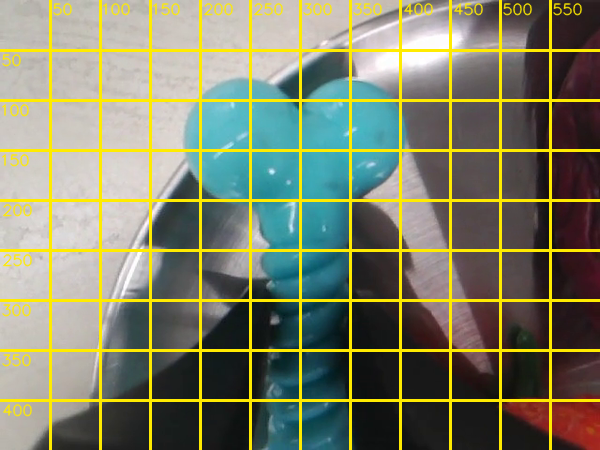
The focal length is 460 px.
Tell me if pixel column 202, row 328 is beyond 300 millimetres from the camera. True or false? False
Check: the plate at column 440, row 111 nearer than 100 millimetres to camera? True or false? False
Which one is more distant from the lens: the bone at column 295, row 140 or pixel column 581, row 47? pixel column 581, row 47
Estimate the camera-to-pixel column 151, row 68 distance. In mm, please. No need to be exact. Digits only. 140
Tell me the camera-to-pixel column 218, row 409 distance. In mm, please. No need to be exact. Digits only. 63
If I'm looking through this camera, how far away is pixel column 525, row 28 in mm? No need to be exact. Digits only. 137
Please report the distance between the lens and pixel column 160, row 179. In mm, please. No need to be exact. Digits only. 143
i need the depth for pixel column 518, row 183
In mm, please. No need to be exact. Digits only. 146
